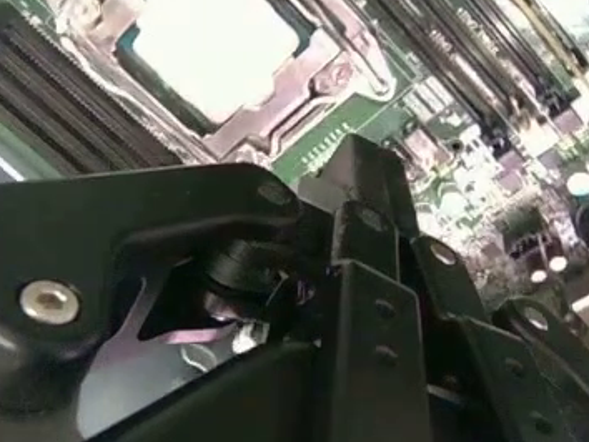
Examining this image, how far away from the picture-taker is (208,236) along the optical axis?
0.340ft

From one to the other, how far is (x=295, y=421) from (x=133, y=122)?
0.179 m

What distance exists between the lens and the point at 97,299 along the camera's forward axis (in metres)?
0.076

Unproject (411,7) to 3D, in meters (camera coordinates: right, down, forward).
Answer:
(0.036, -0.065, 0.197)

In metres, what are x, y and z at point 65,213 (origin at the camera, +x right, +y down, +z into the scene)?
(-0.029, -0.001, 0.086)

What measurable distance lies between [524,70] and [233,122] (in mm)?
95

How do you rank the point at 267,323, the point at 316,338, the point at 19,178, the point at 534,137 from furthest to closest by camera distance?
the point at 19,178, the point at 534,137, the point at 267,323, the point at 316,338

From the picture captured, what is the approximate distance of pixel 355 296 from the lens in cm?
9.1

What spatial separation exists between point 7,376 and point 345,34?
0.160 metres

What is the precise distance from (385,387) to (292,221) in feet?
0.147

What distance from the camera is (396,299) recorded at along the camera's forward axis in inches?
3.78

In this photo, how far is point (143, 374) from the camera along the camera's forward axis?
0.247 meters

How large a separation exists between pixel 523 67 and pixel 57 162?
16.9cm

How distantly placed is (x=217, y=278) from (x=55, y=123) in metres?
0.157

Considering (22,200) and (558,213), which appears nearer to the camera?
(22,200)

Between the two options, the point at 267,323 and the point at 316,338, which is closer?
the point at 316,338

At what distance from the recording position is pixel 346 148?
5.95 inches

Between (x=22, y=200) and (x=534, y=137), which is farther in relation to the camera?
(x=534, y=137)

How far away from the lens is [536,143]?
19.4cm

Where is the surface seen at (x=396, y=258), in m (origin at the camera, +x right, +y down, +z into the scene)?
(0.018, 0.007, 0.115)

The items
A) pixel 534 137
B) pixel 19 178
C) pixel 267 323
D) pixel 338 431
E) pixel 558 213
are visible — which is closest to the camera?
pixel 338 431

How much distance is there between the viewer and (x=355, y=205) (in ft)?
0.409

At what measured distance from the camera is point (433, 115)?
21.5 centimetres
